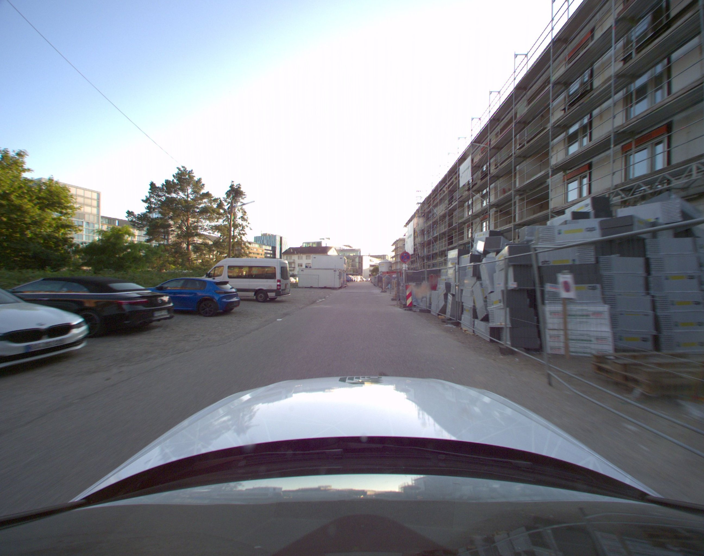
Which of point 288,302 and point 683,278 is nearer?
point 683,278

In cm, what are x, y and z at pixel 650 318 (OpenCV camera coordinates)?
(611, 87, 549)

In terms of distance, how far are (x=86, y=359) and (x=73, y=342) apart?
1.27ft

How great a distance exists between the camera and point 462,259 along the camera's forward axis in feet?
34.1

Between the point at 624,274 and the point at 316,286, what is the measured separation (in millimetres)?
35494

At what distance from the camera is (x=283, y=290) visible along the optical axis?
629 inches

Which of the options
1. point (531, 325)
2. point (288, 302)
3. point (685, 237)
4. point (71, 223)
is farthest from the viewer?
point (71, 223)

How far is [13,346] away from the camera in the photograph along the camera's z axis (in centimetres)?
406

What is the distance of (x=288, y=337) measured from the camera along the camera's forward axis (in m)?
6.99

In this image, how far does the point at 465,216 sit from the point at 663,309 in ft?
71.0

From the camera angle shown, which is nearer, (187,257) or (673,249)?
(673,249)

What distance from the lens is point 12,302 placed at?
17.3 ft

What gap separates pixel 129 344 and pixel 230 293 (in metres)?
4.74

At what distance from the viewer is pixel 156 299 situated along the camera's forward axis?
7.21 metres

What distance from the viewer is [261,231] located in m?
27.3

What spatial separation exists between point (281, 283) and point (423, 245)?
30.7 metres

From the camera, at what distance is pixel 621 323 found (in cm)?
545

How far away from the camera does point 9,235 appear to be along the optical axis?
16.7 metres

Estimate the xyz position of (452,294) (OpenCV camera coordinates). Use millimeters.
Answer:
(3420, 626, 9377)

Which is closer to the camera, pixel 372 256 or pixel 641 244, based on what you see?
pixel 641 244

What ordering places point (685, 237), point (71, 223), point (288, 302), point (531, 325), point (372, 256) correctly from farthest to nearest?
1. point (372, 256)
2. point (71, 223)
3. point (288, 302)
4. point (685, 237)
5. point (531, 325)

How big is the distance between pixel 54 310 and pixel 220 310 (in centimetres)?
506

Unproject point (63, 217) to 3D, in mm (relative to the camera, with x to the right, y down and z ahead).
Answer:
(-21525, -4278, 19327)
